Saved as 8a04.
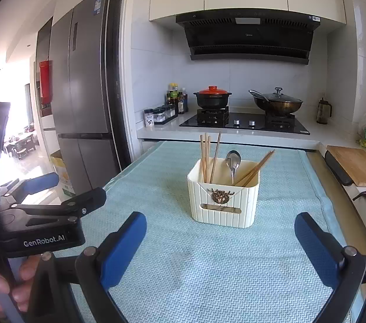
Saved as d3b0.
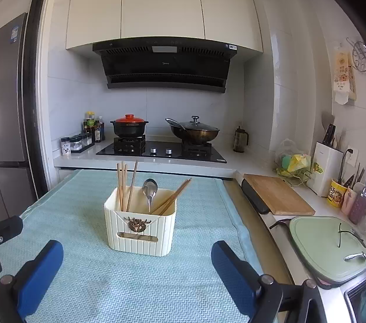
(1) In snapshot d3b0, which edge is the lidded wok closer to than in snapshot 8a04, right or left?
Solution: Left
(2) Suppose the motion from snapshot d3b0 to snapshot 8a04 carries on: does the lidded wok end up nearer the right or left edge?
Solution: Right
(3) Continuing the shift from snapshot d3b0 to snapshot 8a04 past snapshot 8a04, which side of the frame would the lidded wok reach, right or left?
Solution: Right
